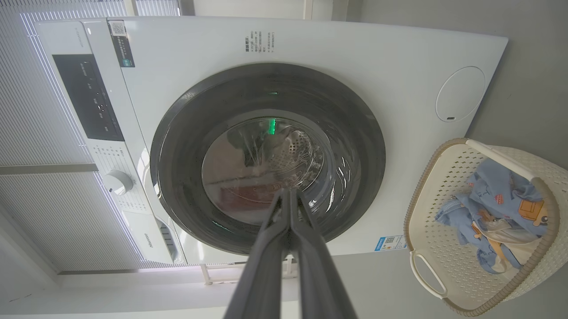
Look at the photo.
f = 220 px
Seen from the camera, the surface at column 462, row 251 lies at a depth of 17 in.
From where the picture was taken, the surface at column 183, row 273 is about 69 in away.
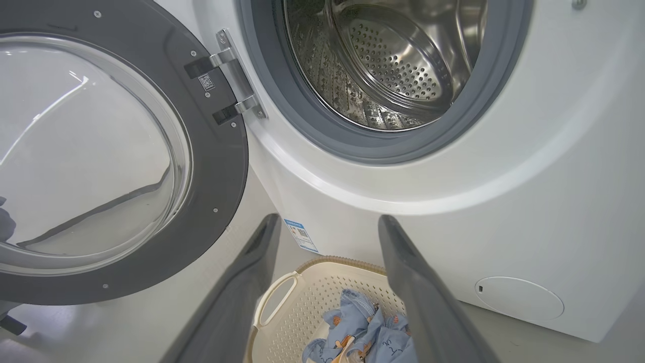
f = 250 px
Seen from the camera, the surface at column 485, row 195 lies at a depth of 10 in.
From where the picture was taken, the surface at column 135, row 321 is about 25 in away.
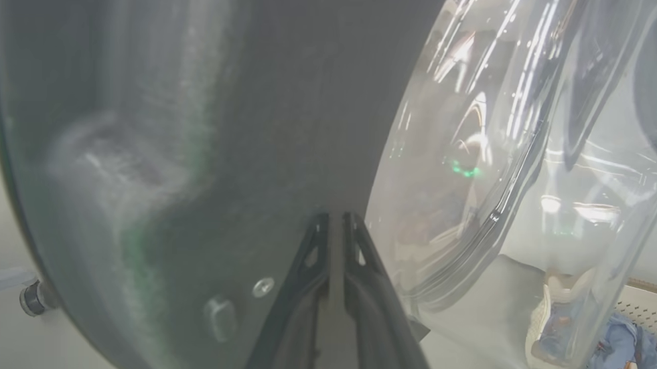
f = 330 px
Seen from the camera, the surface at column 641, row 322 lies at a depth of 17 in.
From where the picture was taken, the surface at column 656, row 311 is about 16 in away.
